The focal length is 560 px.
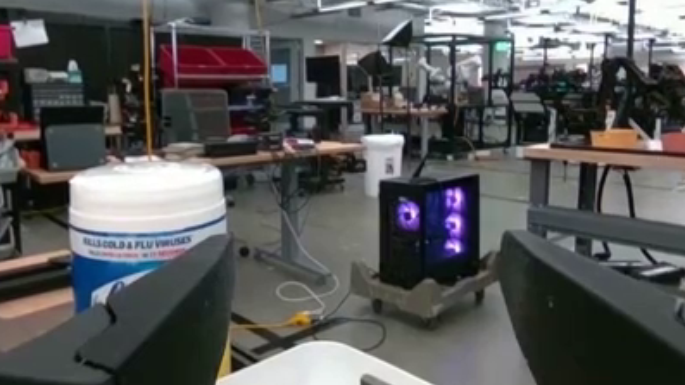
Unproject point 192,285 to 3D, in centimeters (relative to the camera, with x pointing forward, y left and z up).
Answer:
(8.1, 2.2, -1.3)

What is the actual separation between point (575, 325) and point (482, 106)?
16.668 feet

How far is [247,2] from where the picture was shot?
5.26 metres

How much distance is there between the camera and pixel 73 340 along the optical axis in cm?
6.3

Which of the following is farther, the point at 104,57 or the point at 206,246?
the point at 104,57

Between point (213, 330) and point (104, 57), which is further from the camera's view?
point (104, 57)

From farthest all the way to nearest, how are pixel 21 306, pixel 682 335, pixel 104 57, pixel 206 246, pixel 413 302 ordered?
pixel 104 57, pixel 413 302, pixel 21 306, pixel 206 246, pixel 682 335

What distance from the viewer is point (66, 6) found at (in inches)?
184.59

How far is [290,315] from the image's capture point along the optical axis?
2.46m

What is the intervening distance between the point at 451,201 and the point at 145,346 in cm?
227.6

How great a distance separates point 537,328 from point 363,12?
18.416ft

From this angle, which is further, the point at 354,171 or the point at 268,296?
the point at 354,171

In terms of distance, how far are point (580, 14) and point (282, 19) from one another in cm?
279.9

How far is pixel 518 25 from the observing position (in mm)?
5274

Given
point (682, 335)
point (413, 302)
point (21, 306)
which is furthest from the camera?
point (413, 302)

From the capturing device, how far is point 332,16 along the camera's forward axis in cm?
535.7

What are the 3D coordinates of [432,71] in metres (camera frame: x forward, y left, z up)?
(5.127, -0.816, 1.114)

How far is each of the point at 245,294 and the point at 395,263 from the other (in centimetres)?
80.9

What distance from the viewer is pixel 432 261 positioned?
2.26m

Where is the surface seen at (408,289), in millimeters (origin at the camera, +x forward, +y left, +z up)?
(2277, -257, -382)

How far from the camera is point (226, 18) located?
5.22 metres

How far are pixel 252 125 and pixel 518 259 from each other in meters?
3.55

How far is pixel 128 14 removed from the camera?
491.0 cm
